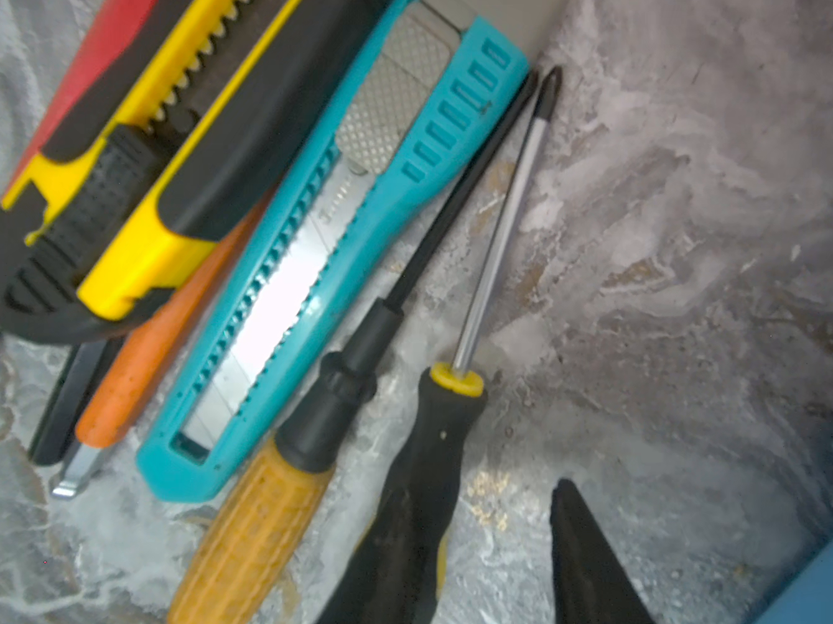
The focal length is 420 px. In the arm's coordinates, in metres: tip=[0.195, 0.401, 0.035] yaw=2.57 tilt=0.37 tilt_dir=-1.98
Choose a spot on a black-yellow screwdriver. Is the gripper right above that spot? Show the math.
Black-yellow screwdriver: at (442, 442)
Going straight down, the gripper lands at: (473, 453)
Gap right in the picture: about -0.007 m
Gap up in the picture: about 0.011 m
Picture right, in the arm's axes = (cos(yaw), sin(yaw)) = (cos(2.57), sin(2.57)) = (-0.841, 0.541)
Picture up, in the arm's axes = (-sin(yaw), cos(yaw)) = (-0.541, -0.841)
Move = gap right * picture right + gap up * picture up = -0.007 * (-0.841, 0.541) + 0.011 * (-0.541, -0.841) = (0.000, -0.013) m
New position = tip + move = (0.195, 0.401) + (0.000, -0.013) = (0.195, 0.388) m
Length of the move = sqrt(0.000^2 + (-0.013)^2) = 0.013 m
Lined up (within 0.02 m)? 0.013 < 0.02, so yes
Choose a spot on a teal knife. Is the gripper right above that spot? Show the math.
Teal knife: at (325, 242)
Going straight down, the gripper lands at: (473, 453)
Gap right in the picture: about -0.038 m
Gap up in the picture: about 0.057 m
Picture right, in the arm's axes = (cos(yaw), sin(yaw)) = (cos(2.57), sin(2.57)) = (-0.841, 0.541)
Picture up, in the arm's axes = (-sin(yaw), cos(yaw)) = (-0.541, -0.841)
Move = gap right * picture right + gap up * picture up = -0.038 * (-0.841, 0.541) + 0.057 * (-0.541, -0.841) = (0.001, -0.068) m
New position = tip + move = (0.195, 0.401) + (0.001, -0.068) = (0.196, 0.333) m
Length of the move = sqrt(0.001^2 + (-0.068)^2) = 0.068 m
Lined up (within 0.02 m)? 0.068 >= 0.02, so no
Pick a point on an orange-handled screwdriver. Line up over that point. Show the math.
Orange-handled screwdriver: at (254, 538)
Going straight down, the gripper lands at: (473, 453)
Gap right in the picture: about -0.052 m
Gap up in the picture: about -0.011 m
Picture right, in the arm's axes = (cos(yaw), sin(yaw)) = (cos(2.57), sin(2.57)) = (-0.841, 0.541)
Picture up, in the arm's axes = (-sin(yaw), cos(yaw)) = (-0.541, -0.841)
Move = gap right * picture right + gap up * picture up = -0.052 * (-0.841, 0.541) + (-0.011) * (-0.541, -0.841) = (0.050, -0.019) m
New position = tip + move = (0.195, 0.401) + (0.050, -0.019) = (0.245, 0.382) m
Length of the move = sqrt(0.050^2 + (-0.019)^2) = 0.053 m
Lined up already (within 0.02 m)? 0.053 >= 0.02, so no
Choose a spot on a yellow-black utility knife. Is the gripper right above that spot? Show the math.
Yellow-black utility knife: at (182, 151)
Going straight down, the gripper lands at: (473, 453)
Gap right in the picture: about -0.057 m
Gap up in the picture: about 0.074 m
Picture right, in the arm's axes = (cos(yaw), sin(yaw)) = (cos(2.57), sin(2.57)) = (-0.841, 0.541)
Picture up, in the arm's axes = (-sin(yaw), cos(yaw)) = (-0.541, -0.841)
Move = gap right * picture right + gap up * picture up = -0.057 * (-0.841, 0.541) + 0.074 * (-0.541, -0.841) = (0.008, -0.093) m
New position = tip + move = (0.195, 0.401) + (0.008, -0.093) = (0.203, 0.308) m
Length of the move = sqrt(0.008^2 + (-0.093)^2) = 0.093 m
Lined up (within 0.02 m)? 0.093 >= 0.02, so no
